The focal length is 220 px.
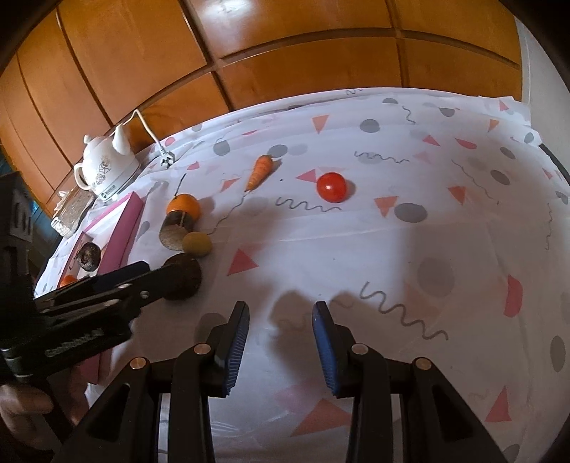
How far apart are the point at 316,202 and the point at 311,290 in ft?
0.31

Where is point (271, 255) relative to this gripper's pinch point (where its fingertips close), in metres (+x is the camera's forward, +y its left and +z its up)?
(0.052, 0.008, 0.031)

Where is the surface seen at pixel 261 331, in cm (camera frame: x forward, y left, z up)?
(14.0, 1.3, -5.6)

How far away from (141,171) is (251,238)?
47.9cm

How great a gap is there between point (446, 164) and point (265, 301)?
253 mm

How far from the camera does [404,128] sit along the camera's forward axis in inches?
9.61

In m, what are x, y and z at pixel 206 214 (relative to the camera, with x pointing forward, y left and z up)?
(0.246, 0.086, 0.040)

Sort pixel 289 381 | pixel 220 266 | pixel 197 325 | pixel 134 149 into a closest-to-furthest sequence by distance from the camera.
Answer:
pixel 289 381 → pixel 197 325 → pixel 220 266 → pixel 134 149

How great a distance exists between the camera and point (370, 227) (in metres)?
0.17

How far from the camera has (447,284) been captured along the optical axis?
120mm

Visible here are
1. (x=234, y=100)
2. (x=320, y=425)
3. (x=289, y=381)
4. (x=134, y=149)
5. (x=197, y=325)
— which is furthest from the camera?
(x=134, y=149)

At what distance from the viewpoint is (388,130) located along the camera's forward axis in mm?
250

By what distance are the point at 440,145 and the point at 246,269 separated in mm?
291

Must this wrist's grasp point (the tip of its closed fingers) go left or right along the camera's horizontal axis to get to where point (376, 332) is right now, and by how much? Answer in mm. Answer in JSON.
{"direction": "right", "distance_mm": 58}

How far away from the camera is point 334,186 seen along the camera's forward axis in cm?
19.0

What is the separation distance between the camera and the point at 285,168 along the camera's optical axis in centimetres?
26.3

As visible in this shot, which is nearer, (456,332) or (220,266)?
(456,332)

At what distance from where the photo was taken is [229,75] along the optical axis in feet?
1.17

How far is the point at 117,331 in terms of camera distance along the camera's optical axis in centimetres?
7.6

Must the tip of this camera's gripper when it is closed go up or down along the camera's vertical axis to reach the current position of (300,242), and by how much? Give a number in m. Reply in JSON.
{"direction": "up", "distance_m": 0.041}

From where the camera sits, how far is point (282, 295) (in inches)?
6.10

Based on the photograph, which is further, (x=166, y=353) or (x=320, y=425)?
(x=166, y=353)

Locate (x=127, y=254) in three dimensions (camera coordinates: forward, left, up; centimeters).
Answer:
(24.0, 20.2, -0.8)

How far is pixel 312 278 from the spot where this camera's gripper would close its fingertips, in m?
0.04

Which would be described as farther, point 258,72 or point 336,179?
point 258,72

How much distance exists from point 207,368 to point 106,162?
0.56 meters

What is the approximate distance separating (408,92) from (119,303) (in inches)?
20.61
